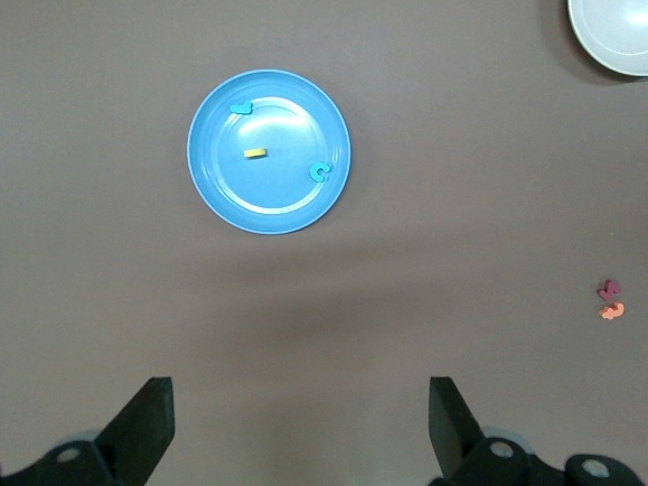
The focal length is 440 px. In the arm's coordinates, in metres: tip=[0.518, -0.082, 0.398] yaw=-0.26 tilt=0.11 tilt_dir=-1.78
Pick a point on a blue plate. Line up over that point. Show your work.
Blue plate: at (283, 189)
Where the gripper would land: (320, 212)
Error right in the picture ≈ -0.046 m
Error up in the picture ≈ 0.027 m
Picture right, in the arm's axes = (cos(yaw), sin(yaw)) = (cos(-0.26), sin(-0.26)) = (0.966, -0.257)
Picture up, in the arm's axes = (-sin(yaw), cos(yaw)) = (0.257, 0.966)
Move = error right * picture right + error up * picture up = -0.046 * (0.966, -0.257) + 0.027 * (0.257, 0.966) = (-0.037, 0.038) m
Goal = tip + move = (0.518, -0.082) + (-0.037, 0.038) = (0.481, -0.044) m
Distance to move = sqrt((-0.037)^2 + 0.038^2) = 0.053 m
Already lined up (within 0.02 m)? 0.053 >= 0.02, so no
